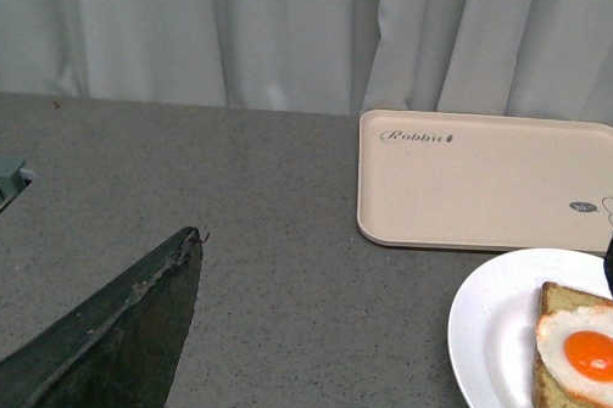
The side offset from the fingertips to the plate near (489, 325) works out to 102 millimetres to the right.
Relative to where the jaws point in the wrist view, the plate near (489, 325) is 250 millimetres down.
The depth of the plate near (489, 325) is 397 millimetres.
